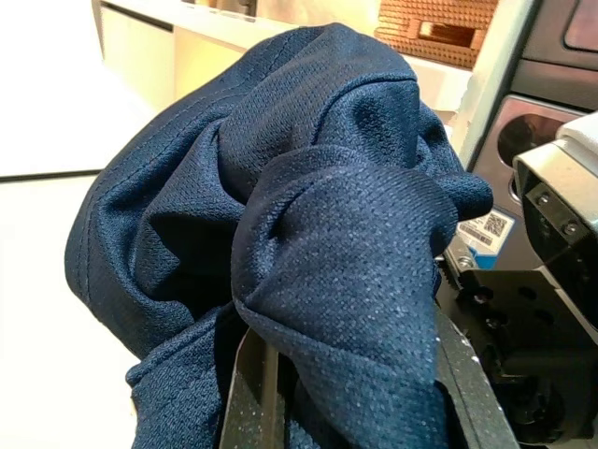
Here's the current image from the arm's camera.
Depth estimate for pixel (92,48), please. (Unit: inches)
50.4
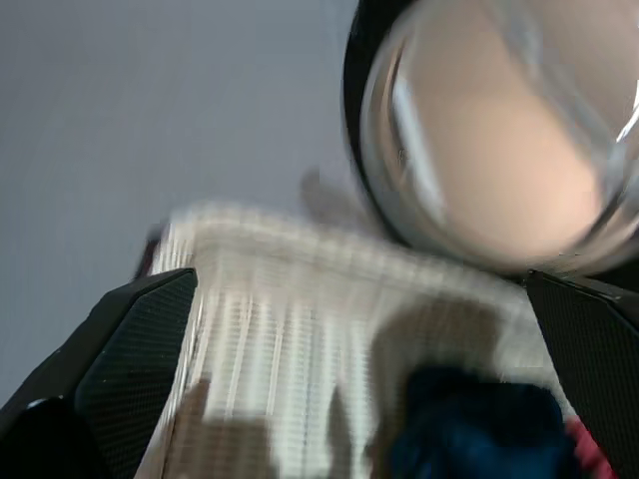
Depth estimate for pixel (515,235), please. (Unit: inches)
12.7
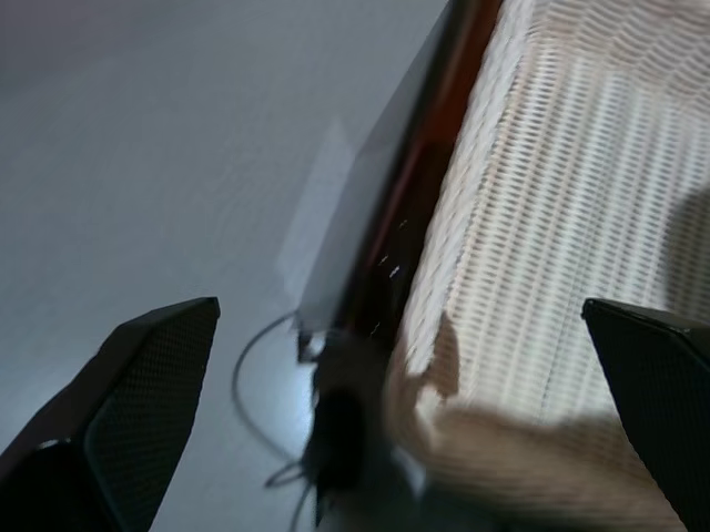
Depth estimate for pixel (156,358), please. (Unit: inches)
3.1
